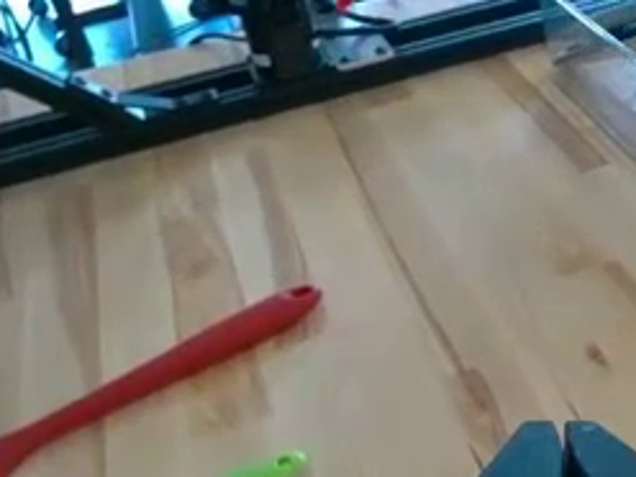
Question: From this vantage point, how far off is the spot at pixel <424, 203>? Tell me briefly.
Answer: 57.8 centimeters or so.

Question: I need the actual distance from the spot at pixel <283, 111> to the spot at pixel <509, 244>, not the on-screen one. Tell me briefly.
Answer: roughly 27.6 centimeters

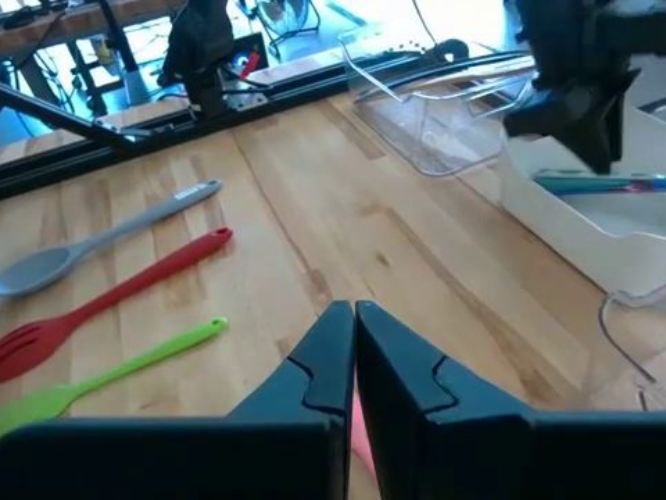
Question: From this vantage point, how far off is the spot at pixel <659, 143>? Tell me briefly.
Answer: 43.4 centimeters or so.

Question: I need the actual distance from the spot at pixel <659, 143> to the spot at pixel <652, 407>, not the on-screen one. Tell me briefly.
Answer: roughly 25.4 centimeters

